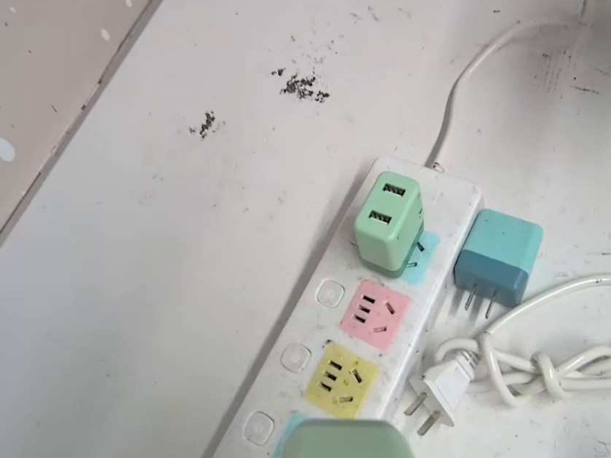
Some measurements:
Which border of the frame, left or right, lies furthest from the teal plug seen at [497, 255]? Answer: left
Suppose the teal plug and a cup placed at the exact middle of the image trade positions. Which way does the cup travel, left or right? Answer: right
